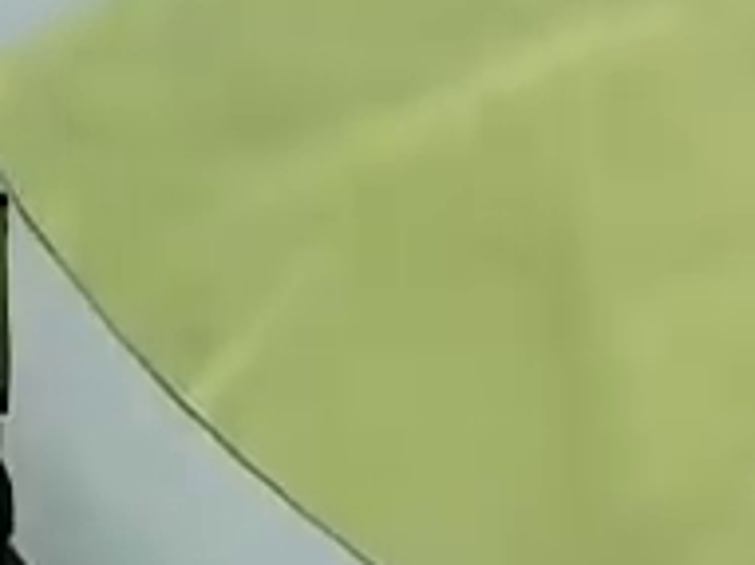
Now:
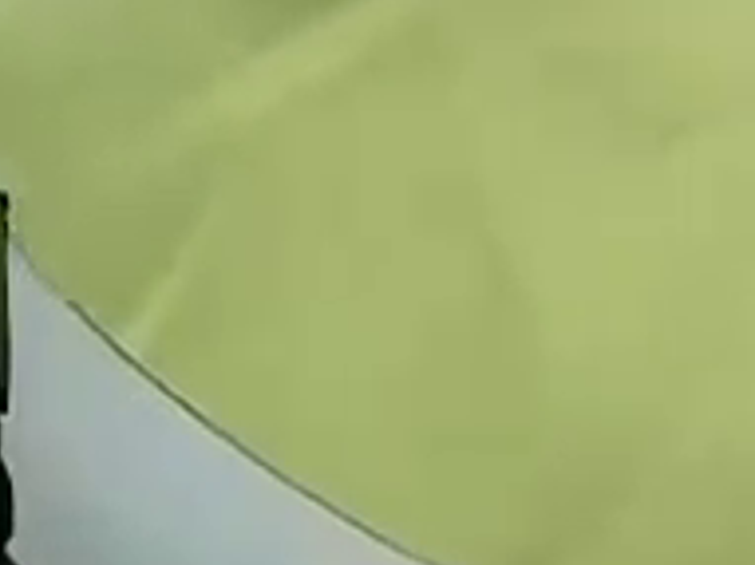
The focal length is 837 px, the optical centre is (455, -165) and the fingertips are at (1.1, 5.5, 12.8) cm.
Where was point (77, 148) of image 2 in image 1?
[153, 195]
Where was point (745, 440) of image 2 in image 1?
out of view
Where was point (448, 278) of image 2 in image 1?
[521, 361]
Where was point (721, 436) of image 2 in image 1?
out of view
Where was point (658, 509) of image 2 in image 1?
out of view
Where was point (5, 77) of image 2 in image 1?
[79, 112]
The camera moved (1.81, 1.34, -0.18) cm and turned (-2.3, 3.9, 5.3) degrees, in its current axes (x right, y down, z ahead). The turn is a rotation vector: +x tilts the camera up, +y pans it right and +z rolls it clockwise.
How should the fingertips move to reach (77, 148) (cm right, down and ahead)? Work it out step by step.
In image 1: (153, 195)
Lens distortion: too large to triangulate
Depth by eye ≈ 24.1 cm
Right of the camera ≈ -12.5 cm
Down from the camera ≈ 10.3 cm
Offset = (right, down, depth) − fingertips = (-12.5, 10.3, 24.1) − (1.1, 5.5, 12.8) = (-13.6, 4.8, 11.3) cm
Between the fingers? no
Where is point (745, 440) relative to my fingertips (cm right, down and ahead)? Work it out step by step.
In image 1: out of view, so can't triangulate
Depth by eye ≈ 14.4 cm
Right of the camera ≈ 6.5 cm
Down from the camera ≈ 13.7 cm
Offset = (right, down, depth) − fingertips = (6.5, 13.7, 14.4) − (1.1, 5.5, 12.8) = (5.4, 8.2, 1.6) cm
Between the fingers? no
